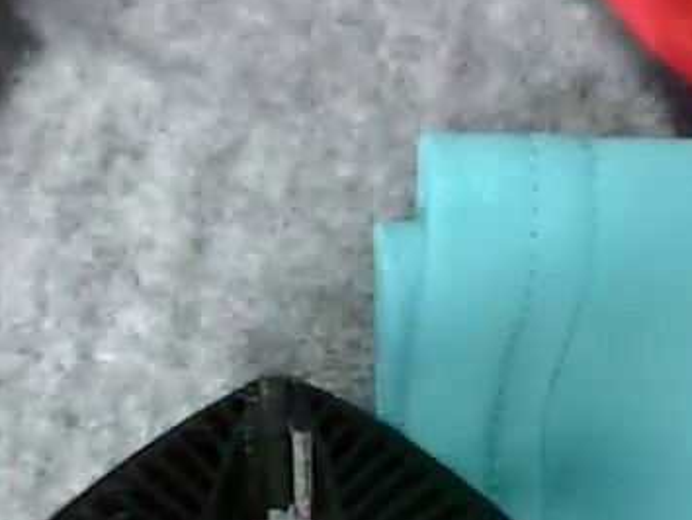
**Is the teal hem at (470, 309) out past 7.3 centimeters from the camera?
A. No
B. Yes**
B

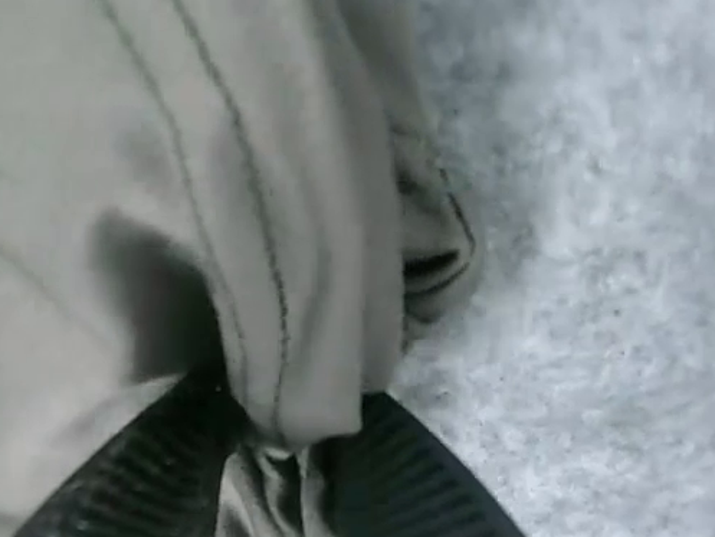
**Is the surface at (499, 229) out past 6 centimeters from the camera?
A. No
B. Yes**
B

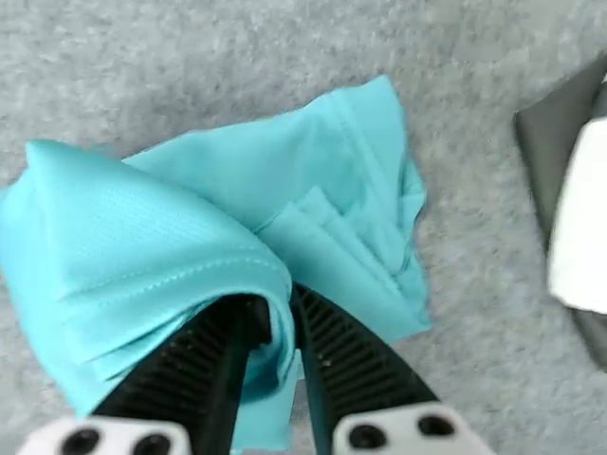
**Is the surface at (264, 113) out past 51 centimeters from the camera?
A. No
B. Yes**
A

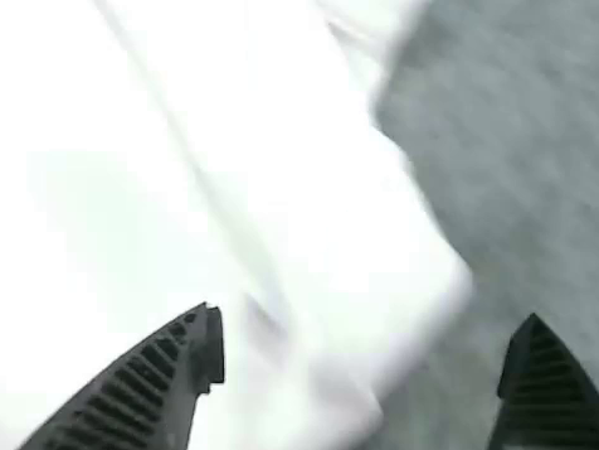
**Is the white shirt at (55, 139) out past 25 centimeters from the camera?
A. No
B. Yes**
A

